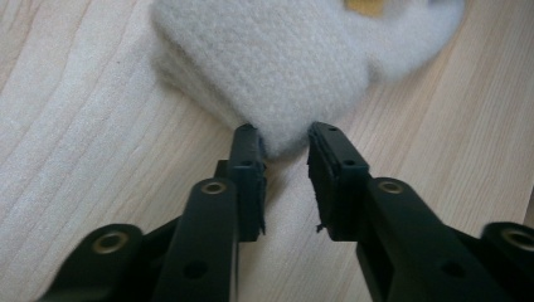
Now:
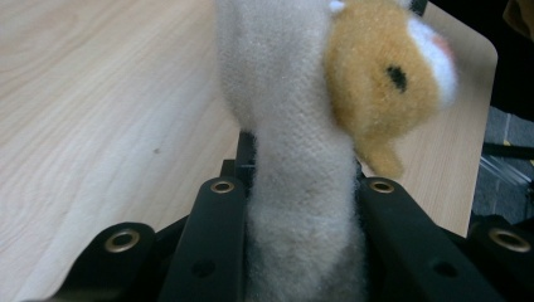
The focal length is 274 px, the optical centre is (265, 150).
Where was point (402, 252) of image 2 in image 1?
on the gripper
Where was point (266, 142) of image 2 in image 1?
moved
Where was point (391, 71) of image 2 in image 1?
out of view
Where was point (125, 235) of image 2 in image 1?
on the gripper
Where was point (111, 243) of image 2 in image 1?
on the gripper
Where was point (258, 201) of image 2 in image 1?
moved
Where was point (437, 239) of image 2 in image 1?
on the gripper
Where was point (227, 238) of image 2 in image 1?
on the gripper
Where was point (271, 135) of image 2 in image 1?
moved
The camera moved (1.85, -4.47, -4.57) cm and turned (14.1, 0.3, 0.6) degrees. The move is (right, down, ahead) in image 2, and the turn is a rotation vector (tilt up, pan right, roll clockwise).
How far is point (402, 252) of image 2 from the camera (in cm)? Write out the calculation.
Match in image 1: it moves with the camera, so can't triangulate
Depth by eye ≈ 5.5 cm
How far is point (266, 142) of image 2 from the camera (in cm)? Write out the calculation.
Match in image 1: it moved, so can't triangulate
Depth by eye ≈ 7.6 cm
